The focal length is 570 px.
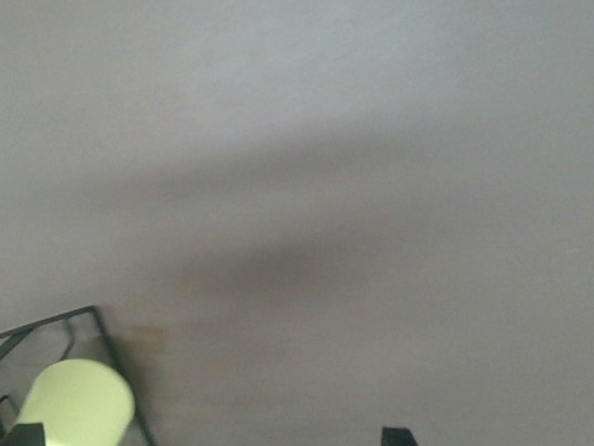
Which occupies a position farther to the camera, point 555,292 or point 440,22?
point 555,292

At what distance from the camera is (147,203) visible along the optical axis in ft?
1.468

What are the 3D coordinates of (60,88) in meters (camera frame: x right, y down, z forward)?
(-0.183, -0.104, 0.427)

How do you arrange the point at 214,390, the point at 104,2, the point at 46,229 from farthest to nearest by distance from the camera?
the point at 214,390 > the point at 46,229 > the point at 104,2

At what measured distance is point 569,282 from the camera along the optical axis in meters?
0.468

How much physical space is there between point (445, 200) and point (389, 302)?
94 millimetres

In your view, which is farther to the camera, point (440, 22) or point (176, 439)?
point (176, 439)

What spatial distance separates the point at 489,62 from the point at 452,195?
10.2cm

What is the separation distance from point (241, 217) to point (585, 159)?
0.878 ft

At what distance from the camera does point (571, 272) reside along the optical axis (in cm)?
46.6

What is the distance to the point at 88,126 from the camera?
1.423 feet

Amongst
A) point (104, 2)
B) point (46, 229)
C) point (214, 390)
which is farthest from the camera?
point (214, 390)

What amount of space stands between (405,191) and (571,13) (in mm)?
172

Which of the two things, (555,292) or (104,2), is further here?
(555,292)

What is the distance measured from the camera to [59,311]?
0.466 metres

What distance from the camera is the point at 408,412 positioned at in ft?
1.609

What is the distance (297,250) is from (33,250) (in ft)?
0.716

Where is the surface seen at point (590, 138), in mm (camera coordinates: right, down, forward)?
(220, -64, 444)

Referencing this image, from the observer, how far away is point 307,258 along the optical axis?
1.509ft

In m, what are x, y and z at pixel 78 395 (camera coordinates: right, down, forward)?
(-0.150, 0.118, 0.377)

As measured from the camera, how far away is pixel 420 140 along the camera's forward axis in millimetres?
441

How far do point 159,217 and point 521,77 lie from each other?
0.296m

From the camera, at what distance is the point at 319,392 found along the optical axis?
1.591 feet
